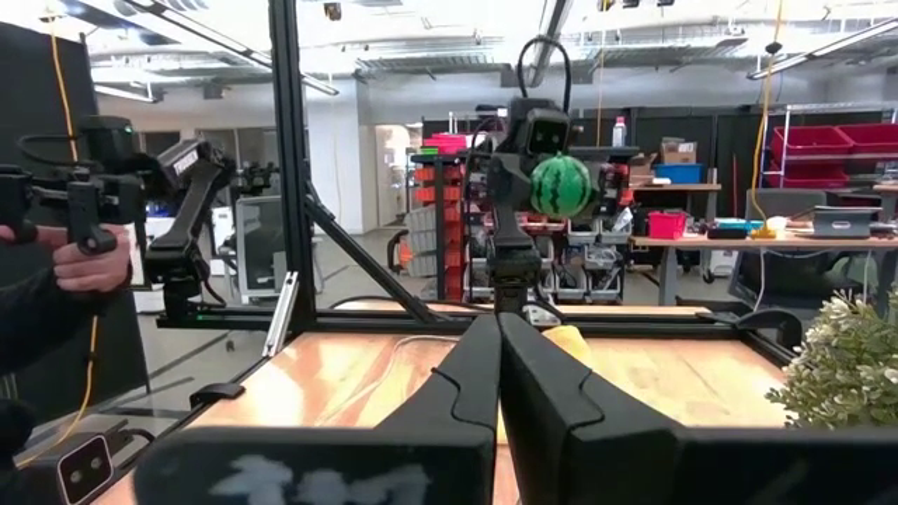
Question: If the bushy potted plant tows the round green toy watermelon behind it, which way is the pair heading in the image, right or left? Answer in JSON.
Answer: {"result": "right"}

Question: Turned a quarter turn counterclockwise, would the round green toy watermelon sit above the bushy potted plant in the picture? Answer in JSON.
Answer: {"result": "no"}

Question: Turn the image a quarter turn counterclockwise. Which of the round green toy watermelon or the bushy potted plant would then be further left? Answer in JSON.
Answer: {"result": "the round green toy watermelon"}

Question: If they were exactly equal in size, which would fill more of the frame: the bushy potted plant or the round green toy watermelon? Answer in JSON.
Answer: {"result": "the bushy potted plant"}

